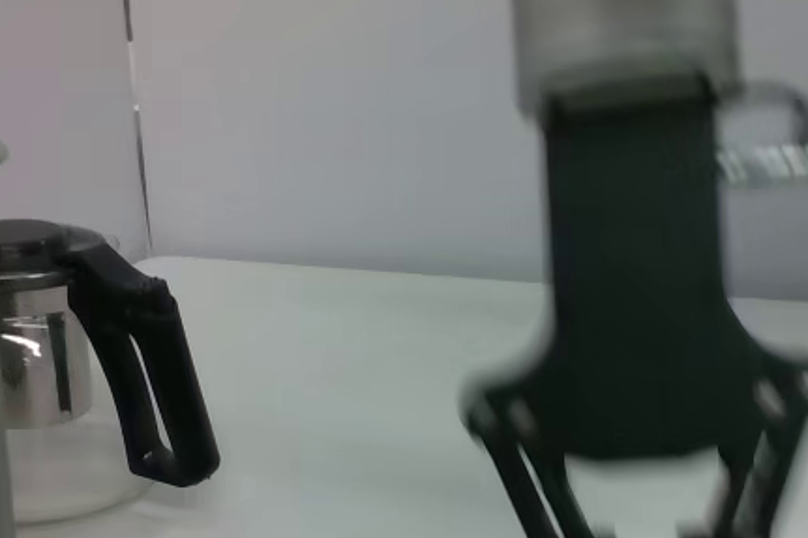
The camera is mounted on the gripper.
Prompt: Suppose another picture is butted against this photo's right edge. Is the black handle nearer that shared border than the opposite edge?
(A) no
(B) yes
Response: (A) no

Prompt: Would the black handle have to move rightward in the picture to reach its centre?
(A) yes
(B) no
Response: (A) yes

